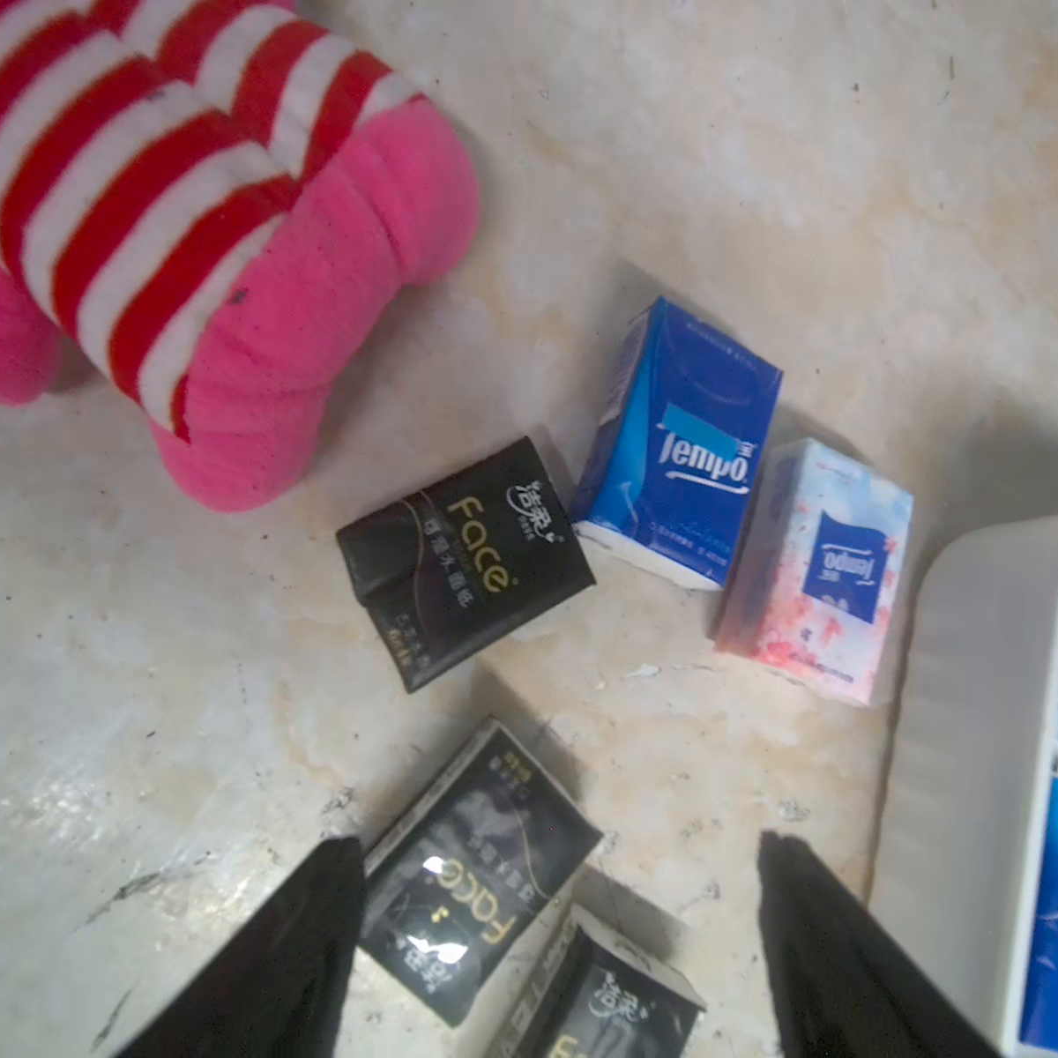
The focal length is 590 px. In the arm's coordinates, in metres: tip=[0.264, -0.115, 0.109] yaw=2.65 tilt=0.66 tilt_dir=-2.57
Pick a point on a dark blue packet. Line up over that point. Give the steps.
Dark blue packet: at (675, 438)
Spot straight below the gripper: (480, 749)
Error right in the image ≈ 0.058 m
Error up in the image ≈ 0.085 m
Image right, in the arm's axes = (cos(yaw), sin(yaw)) = (cos(2.65), sin(2.65)) = (-0.882, 0.472)
Image up, in the arm's axes = (-sin(yaw), cos(yaw)) = (-0.472, -0.882)
Move = error right * image right + error up * image up = 0.058 * (-0.882, 0.472) + 0.085 * (-0.472, -0.882) = (-0.091, -0.048) m
Goal = tip + move = (0.264, -0.115) + (-0.091, -0.048) = (0.173, -0.163) m
Distance to move = sqrt((-0.091)^2 + (-0.048)^2) = 0.103 m
Lined up already (within 0.02 m)? 0.103 >= 0.02, so no
